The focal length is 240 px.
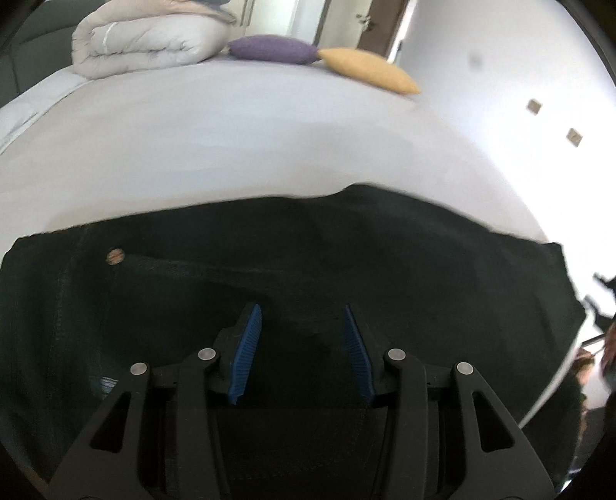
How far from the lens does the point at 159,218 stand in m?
0.18

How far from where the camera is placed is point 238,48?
777 mm

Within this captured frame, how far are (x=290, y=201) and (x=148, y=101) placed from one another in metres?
0.48

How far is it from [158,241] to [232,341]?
12.3cm

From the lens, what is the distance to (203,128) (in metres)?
0.33

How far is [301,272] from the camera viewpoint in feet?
0.55

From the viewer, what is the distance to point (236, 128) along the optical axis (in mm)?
340

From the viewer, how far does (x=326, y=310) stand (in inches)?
5.96

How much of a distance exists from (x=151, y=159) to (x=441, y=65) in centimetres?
254.4

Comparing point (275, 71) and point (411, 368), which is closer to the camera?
point (411, 368)

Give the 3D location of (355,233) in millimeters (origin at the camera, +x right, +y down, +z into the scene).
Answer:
(45, -13, 198)

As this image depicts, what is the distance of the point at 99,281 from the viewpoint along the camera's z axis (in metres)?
0.13

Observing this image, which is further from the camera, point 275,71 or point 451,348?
point 275,71

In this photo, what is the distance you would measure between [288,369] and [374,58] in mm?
1155

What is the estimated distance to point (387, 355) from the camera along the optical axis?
0.07 metres

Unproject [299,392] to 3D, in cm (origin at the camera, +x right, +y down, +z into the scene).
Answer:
(-0.1, 8.3, 11.9)

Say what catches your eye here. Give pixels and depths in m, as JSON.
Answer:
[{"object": "white bed", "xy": [231, 146], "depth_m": 0.303}]

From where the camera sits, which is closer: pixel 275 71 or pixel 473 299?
pixel 473 299
